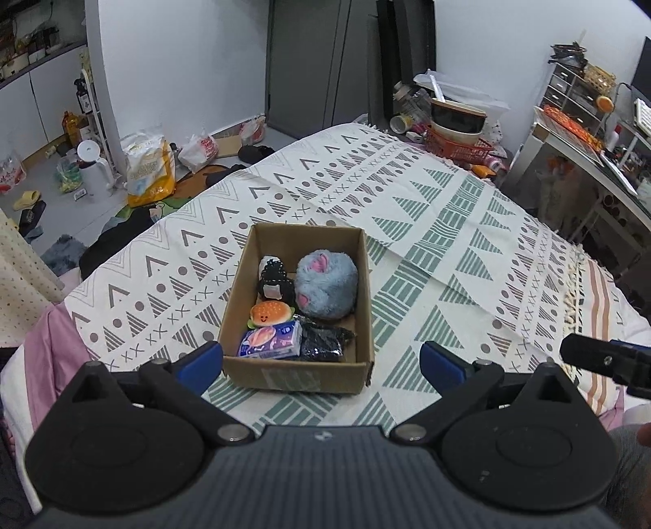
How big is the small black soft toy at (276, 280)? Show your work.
Real size ≈ 5.6 cm
Edge pixels: (276, 256), (276, 299)
Size in the image = 299 - 256 = 43 px
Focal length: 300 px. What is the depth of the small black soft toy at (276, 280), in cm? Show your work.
Depth = focal length × real size / size in the image = 300 × 5.6 / 43 = 39.1 cm
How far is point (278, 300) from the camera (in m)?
0.40
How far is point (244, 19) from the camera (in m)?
1.10
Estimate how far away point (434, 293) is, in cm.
44.7
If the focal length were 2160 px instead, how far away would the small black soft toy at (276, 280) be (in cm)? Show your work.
Depth = focal length × real size / size in the image = 2160 × 5.6 / 43 = 281.3 cm
